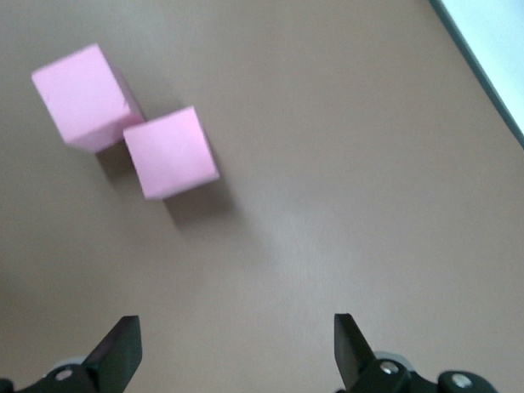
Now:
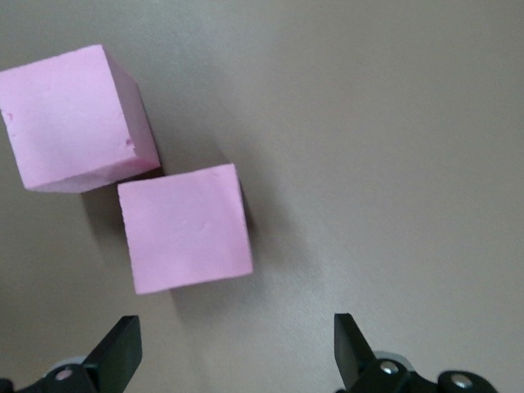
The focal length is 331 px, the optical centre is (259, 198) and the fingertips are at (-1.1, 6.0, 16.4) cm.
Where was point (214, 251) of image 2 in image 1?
[190, 163]
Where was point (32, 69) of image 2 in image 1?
[56, 65]
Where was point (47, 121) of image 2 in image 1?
[71, 97]
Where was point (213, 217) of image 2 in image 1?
[185, 142]
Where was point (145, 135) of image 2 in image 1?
[133, 102]
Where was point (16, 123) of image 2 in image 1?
[52, 101]
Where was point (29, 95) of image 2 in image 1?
[57, 82]
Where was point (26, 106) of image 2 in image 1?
[57, 90]
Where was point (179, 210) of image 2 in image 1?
[163, 140]
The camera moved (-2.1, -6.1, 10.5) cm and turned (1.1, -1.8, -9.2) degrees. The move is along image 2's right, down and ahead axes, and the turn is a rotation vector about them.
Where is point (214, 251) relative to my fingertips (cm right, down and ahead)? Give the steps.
Match in image 1: (190, 163)
Lens distortion: small
Corrected for the turn = (190, 163) rotated by (-1.1, 1.8, 9.2) degrees = (207, 160)
Parallax in y = 160 − 251 = -91 px
Pixels from centre = 160 − 198 = -38 px
Depth = (focal length × move down − pixels from centre × move ahead) ÷ parallax = (331 × (-6.1) − (-38) × 10.5) ÷ (-91) = (-2019.1 − (-399)) ÷ (-91) = -1620.1 ÷ (-91) = 17.8 cm
Right of the camera = (x − centre x) × depth ÷ focal length = (214 − 259) × 17.8 ÷ 331 = -2.4 cm
Down from the camera = (y − centre y) × depth ÷ focal length = (251 − 198) × 17.8 ÷ 331 = 2.9 cm
From the fingertips = (right, down, depth) − fingertips = (-2.4, 2.9, 17.8) − (-1.1, 6.0, 16.4) = (-1.3, -3.1, 1.4) cm
Between the fingers? no
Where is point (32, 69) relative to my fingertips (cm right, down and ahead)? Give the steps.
Match in image 1: (56, 65)
Lens distortion: small
Corrected for the turn = (56, 65) rotated by (-1.1, 1.8, 9.2) degrees = (94, 45)
Parallax in x = 94 − 32 = 62 px
Pixels from centre = 94 − 259 = -165 px
Depth = (focal length × move right − pixels from centre × move ahead) ÷ parallax = (331 × (-2.1) − (-165) × 10.5) ÷ 62 = (-695.1 − (-1732.5)) ÷ 62 = 1037.4 ÷ 62 = 16.7 cm
Right of the camera ≈ -11.6 cm
Down from the camera ≈ -6.7 cm
From the fingertips = (right, down, depth) − fingertips = (-11.6, -6.7, 16.7) − (-1.1, 6.0, 16.4) = (-10.5, -12.7, 0.3) cm
Between the fingers? no
